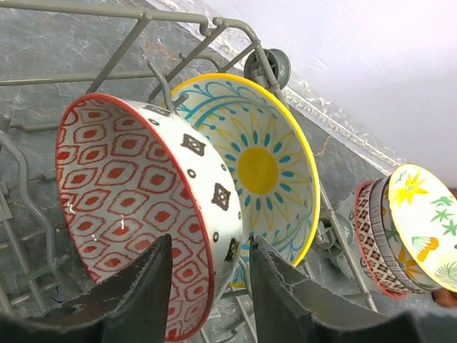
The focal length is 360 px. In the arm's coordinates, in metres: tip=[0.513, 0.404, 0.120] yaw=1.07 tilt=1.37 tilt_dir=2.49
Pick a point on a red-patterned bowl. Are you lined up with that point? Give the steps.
Red-patterned bowl: pixel (140, 176)
Going straight down, the gripper lands at: (210, 247)
Offset right in the image ≈ -0.009 m
Offset up in the image ≈ 0.056 m
Image right, in the arm's axes = (cos(yaw), sin(yaw)) = (cos(1.07), sin(1.07)) = (0.480, 0.877)
Image up, in the arm's axes = (-sin(yaw), cos(yaw)) = (-0.877, 0.480)
Move = offset right × image right + offset up × image up = -0.009 × (0.480, 0.877) + 0.056 × (-0.877, 0.480) = (-0.053, 0.019) m
Goal = tip + move = (0.513, 0.404) + (-0.053, 0.019) = (0.460, 0.423) m
Length of the move = √((-0.053)² + 0.019²) = 0.056 m
Lined up (within 0.02 m)? 0.056 ≥ 0.02, so no
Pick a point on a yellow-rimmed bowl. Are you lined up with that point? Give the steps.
Yellow-rimmed bowl: pixel (254, 132)
Going straight down, the gripper lands at: (210, 247)
Offset right in the image ≈ 0.049 m
Offset up in the image ≈ 0.092 m
Image right, in the arm's axes = (cos(yaw), sin(yaw)) = (cos(1.07), sin(1.07)) = (0.480, 0.877)
Image up, in the arm's axes = (-sin(yaw), cos(yaw)) = (-0.877, 0.480)
Move = offset right × image right + offset up × image up = 0.049 × (0.480, 0.877) + 0.092 × (-0.877, 0.480) = (-0.057, 0.087) m
Goal = tip + move = (0.513, 0.404) + (-0.057, 0.087) = (0.456, 0.491) m
Length of the move = √((-0.057)² + 0.087²) = 0.104 m
Lined up (within 0.02 m)? 0.104 ≥ 0.02, so no
